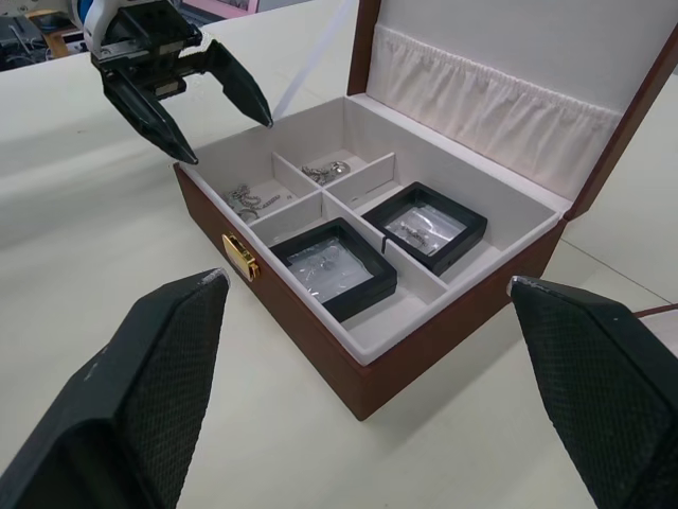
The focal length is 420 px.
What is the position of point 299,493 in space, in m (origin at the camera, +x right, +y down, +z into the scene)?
(-0.018, 0.116, 0.199)

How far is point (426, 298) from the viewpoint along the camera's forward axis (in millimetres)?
269

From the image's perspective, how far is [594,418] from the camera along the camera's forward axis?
72 mm

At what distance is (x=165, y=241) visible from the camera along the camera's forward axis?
1.060 ft

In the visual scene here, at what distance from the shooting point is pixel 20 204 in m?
0.359

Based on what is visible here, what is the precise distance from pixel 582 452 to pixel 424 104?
31.5cm

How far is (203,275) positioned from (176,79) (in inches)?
11.18

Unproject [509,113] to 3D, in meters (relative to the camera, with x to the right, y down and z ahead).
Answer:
(0.124, -0.100, 0.294)

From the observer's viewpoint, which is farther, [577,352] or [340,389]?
[340,389]

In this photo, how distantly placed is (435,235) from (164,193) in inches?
9.38

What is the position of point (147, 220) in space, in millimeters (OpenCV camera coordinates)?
(-157, -27, 342)

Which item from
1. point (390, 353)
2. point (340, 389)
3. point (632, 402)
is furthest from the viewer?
point (340, 389)

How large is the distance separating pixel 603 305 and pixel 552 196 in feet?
0.776

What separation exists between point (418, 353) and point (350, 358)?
42mm

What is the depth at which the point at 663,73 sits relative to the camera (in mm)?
204

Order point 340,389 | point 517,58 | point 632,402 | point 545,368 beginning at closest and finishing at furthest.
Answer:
1. point 632,402
2. point 545,368
3. point 340,389
4. point 517,58

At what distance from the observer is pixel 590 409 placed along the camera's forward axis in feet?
0.239

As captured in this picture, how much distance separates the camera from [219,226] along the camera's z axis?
0.283 m

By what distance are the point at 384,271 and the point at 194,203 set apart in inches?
6.05

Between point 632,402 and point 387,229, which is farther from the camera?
point 387,229

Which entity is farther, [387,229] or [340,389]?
[387,229]

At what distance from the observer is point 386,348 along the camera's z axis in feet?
0.634

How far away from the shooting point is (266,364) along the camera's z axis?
0.248 metres
